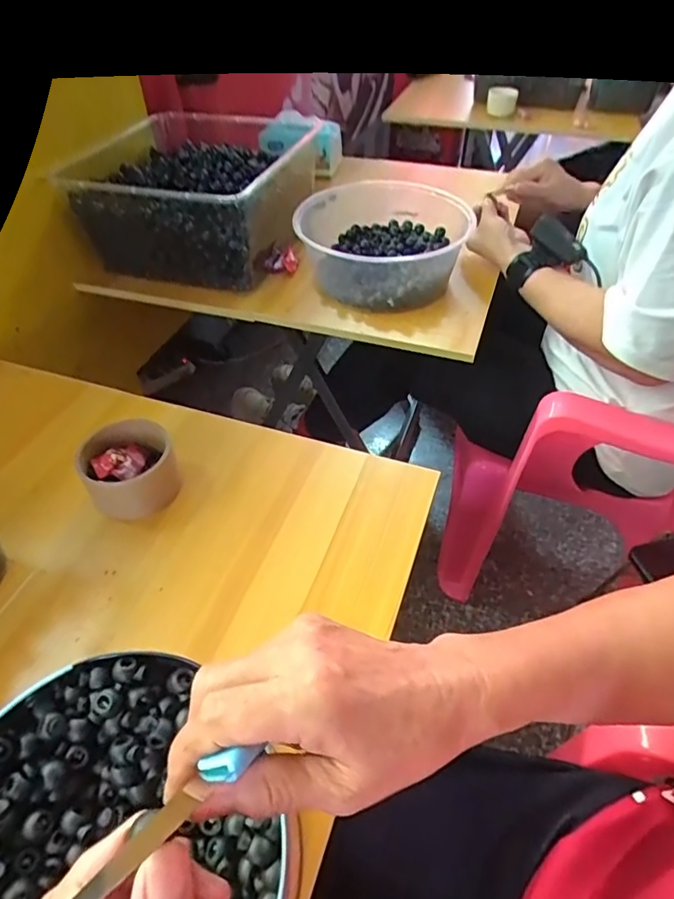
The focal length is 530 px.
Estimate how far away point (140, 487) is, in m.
0.471
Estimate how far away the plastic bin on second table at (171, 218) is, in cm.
81.9
